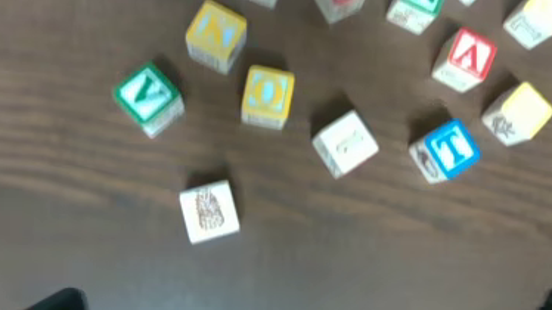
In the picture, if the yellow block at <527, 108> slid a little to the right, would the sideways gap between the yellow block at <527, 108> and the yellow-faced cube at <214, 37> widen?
Yes.
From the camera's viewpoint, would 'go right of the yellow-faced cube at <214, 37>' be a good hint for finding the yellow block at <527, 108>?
Yes.
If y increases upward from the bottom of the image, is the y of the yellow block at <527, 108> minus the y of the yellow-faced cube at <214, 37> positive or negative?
Negative.
